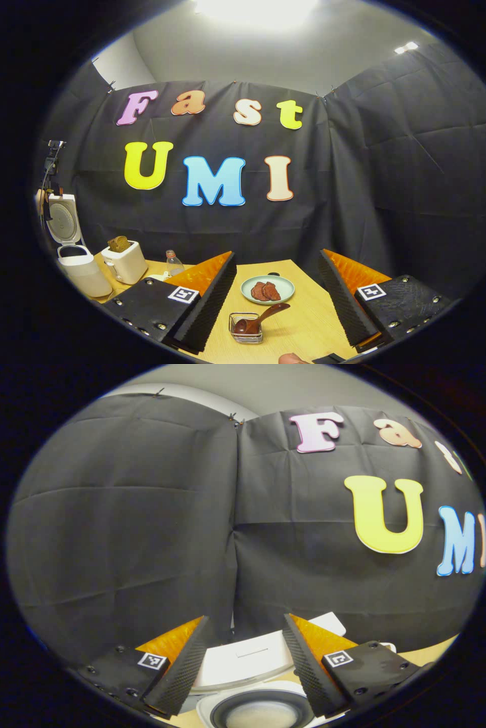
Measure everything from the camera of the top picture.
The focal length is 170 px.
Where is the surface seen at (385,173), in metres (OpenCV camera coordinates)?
(0.692, -0.052, 0.574)

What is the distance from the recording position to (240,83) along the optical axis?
3.526 ft

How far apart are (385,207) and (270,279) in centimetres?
65.6

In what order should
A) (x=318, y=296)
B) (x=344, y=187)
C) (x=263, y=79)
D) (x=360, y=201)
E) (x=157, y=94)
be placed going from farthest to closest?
(x=263, y=79), (x=157, y=94), (x=344, y=187), (x=360, y=201), (x=318, y=296)

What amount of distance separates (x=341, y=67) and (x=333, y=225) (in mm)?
2506

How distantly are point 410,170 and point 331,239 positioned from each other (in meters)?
0.60

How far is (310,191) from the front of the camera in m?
0.94

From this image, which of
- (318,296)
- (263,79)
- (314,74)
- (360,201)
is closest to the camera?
(318,296)

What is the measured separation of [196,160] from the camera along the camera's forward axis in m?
0.92

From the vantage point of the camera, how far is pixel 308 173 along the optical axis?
96.7 centimetres

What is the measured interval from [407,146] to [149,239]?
1.50 meters

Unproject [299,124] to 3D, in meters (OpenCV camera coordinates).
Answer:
(0.389, -0.475, 1.057)

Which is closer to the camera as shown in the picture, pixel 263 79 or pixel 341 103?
pixel 341 103

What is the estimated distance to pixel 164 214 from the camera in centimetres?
84.7

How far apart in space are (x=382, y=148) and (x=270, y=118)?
0.76 metres

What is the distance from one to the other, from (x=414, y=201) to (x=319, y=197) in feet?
1.88

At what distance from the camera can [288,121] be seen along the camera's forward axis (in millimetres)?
1052

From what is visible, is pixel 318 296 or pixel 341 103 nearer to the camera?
pixel 318 296

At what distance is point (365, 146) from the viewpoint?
2.349 feet

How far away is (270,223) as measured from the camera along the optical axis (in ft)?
2.92

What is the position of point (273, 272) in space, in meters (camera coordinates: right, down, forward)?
(0.120, 0.465, 0.624)

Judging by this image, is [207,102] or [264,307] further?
[207,102]

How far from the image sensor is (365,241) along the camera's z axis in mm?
589
